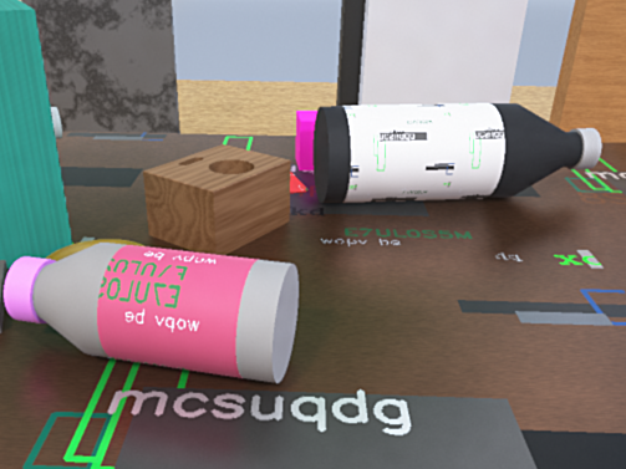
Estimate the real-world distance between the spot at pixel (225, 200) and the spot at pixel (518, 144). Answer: 0.210 m
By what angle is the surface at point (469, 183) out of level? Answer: 66 degrees
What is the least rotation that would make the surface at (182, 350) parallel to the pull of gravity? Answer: 8 degrees
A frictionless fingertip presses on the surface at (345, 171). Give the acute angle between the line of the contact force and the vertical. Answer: 89 degrees
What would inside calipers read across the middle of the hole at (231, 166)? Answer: 0.029 m
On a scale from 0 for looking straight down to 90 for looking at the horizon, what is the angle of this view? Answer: 66 degrees
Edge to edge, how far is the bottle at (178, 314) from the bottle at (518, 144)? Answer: 0.159 m
